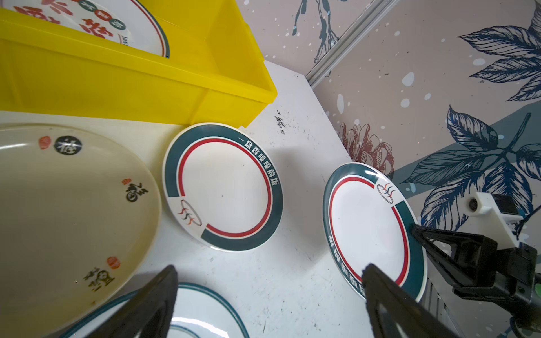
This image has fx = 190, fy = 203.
If someone slid the teal-rimmed plate near <222, 186> over to the yellow plastic bin near <68, 73>, would it travel up or down in the frame?
=> up
Which horizontal direction, as seen in the wrist camera image, should the teal-rimmed plate near <222, 186> be moved so it's aligned with the gripper?
=> right
The teal-rimmed plate near <222, 186> is the target. Which way does the yellow plastic bin near <68, 73> have to move in the image to reach it, right or left?
=> right
Is the teal-rimmed plate near <222, 186> a place that the yellow plastic bin near <68, 73> reaches by moving closer to the camera or farther from the camera?
=> farther
